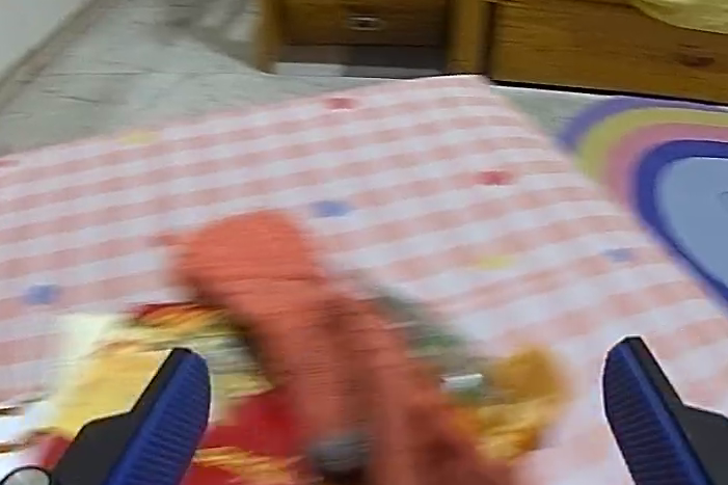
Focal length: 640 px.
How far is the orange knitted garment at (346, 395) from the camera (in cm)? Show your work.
Physical span ≈ 4.2 cm
Edge pixels: (301, 427), (409, 352)
Apparent span = √((409 − 301)² + (427 − 352)²) = 131 px
Distance from the camera = focal length × physical span ÷ apparent span = 640 × 4.2 ÷ 131 = 20.5 cm
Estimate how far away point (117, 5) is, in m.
1.749
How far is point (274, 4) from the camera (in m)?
1.357
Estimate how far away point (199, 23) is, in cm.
163.3
